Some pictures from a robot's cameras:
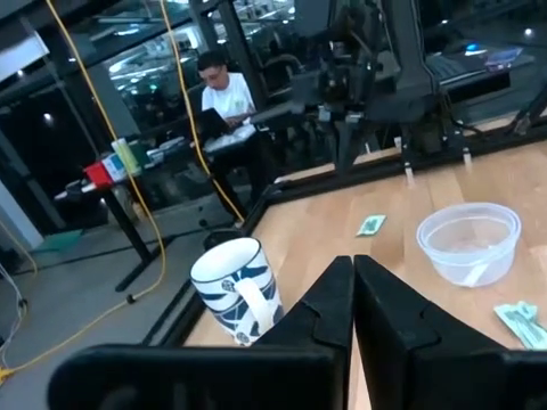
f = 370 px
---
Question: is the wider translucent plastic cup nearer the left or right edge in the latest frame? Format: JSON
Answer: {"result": "right"}

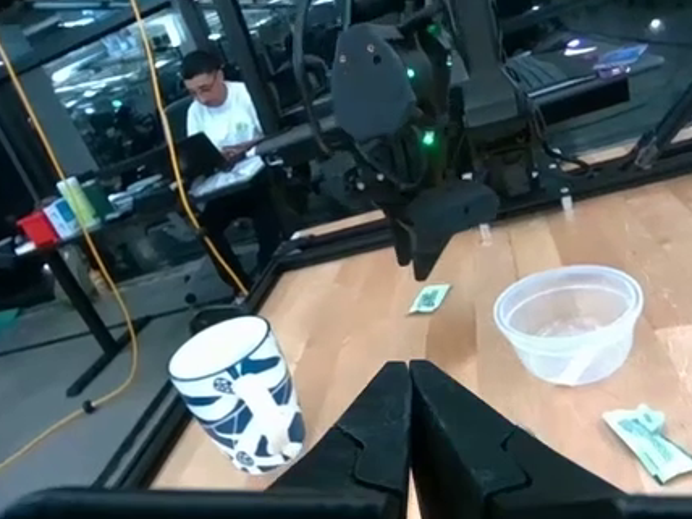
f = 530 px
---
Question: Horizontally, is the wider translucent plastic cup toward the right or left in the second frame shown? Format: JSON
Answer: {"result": "right"}

